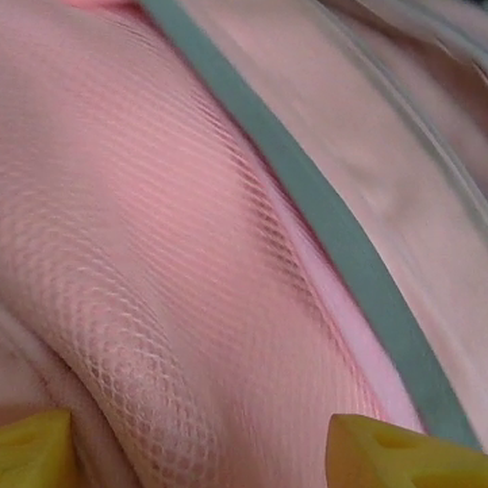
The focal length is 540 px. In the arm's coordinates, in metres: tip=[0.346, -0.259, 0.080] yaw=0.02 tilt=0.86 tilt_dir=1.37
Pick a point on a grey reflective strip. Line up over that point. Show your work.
Grey reflective strip: at (344, 241)
Where the gripper would land: (207, 439)
Offset right in the picture ~ 0.030 m
Offset up in the picture ~ 0.040 m
Picture right, in the arm's axes = (cos(yaw), sin(yaw)) = (cos(0.02), sin(0.02)) = (1.000, 0.020)
Picture up, in the arm's axes = (-sin(yaw), cos(yaw)) = (-0.020, 1.000)
Move = offset right * picture right + offset up * picture up = 0.030 * (1.000, 0.020) + 0.040 * (-0.020, 1.000) = (0.029, 0.041) m
Goal = tip + move = (0.346, -0.259) + (0.029, 0.041) = (0.375, -0.218) m
Distance to move = sqrt(0.029**2 + 0.041**2) = 0.050 m
Lined up before the move (within 0.02 m)? 0.050 >= 0.02, so no
